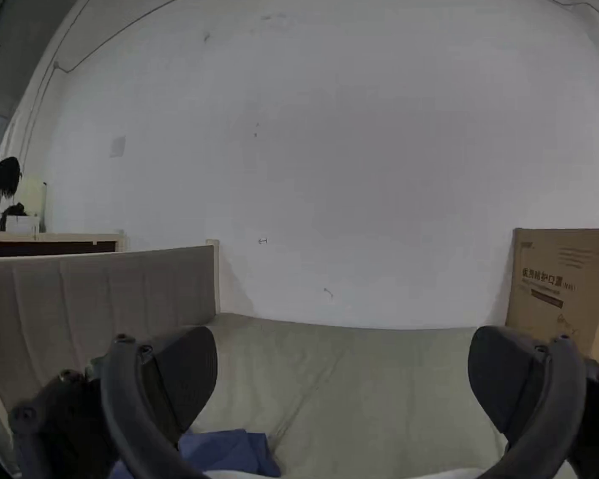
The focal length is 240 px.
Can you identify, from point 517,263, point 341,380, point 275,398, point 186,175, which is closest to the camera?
point 275,398

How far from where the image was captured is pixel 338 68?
1.036m

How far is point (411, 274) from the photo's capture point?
0.997 m

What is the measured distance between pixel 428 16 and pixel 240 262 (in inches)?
71.25

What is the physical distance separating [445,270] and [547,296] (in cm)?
48.8

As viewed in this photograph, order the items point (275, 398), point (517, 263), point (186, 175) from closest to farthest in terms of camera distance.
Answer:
point (275, 398), point (517, 263), point (186, 175)

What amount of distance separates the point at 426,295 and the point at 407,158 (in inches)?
25.51

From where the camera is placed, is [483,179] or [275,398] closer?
[275,398]

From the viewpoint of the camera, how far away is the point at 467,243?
0.921m

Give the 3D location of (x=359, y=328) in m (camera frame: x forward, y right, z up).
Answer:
(1.038, 0.264, -0.416)

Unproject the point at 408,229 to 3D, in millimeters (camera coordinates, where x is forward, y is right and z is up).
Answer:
(993, 484, 38)

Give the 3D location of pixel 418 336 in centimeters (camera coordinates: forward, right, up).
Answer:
(90.2, 49.7, -43.4)

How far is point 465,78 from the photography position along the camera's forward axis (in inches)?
33.47

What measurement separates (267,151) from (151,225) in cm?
90.3

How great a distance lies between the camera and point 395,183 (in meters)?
0.998

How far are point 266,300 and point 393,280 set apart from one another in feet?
2.024

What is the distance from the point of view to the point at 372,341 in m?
0.908

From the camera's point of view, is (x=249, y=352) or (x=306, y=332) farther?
(x=306, y=332)

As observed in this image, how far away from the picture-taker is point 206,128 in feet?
4.097

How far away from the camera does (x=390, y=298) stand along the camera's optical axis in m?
1.025

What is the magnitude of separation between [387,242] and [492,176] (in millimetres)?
628

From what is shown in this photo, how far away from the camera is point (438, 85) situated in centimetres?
90.2

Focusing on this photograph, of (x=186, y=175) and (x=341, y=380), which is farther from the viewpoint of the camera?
(x=186, y=175)
